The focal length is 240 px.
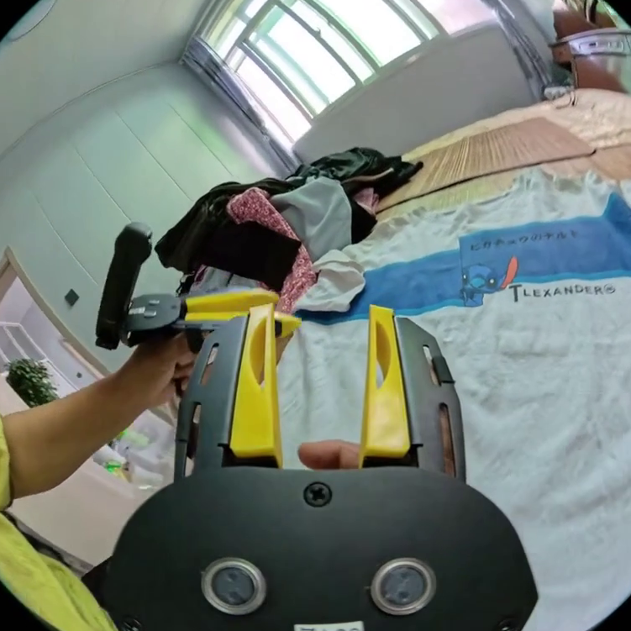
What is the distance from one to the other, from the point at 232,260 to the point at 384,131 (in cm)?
196.6

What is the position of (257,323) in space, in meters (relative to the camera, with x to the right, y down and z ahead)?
(-0.025, 0.004, 0.100)

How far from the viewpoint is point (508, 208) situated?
0.306 m

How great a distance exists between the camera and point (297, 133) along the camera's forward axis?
2.213 meters

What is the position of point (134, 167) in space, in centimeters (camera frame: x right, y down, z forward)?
(-168.6, -136.3, 152.2)

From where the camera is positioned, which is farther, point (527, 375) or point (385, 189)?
point (385, 189)

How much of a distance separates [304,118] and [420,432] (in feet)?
9.594

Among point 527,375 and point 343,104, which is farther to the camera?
point 343,104

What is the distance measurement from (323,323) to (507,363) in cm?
30.3

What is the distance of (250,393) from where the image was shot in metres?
0.074

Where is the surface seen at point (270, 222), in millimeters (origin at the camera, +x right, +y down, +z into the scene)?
(-130, -264, 628)

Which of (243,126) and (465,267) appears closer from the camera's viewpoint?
(465,267)

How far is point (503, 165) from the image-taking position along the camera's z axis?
41.3 centimetres

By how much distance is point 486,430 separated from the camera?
0.482ft

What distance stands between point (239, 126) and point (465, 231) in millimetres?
3016

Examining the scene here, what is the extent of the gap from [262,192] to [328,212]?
0.245 meters

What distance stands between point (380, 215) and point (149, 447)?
10.813 ft

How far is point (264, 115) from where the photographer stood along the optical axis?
6.883ft

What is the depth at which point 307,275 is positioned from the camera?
21.57 inches

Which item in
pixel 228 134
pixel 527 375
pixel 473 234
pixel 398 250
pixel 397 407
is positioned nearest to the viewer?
pixel 397 407

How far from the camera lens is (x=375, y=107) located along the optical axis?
154.6cm

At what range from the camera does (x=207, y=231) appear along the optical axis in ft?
2.180

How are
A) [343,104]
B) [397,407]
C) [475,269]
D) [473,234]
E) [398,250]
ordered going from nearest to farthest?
[397,407]
[475,269]
[473,234]
[398,250]
[343,104]
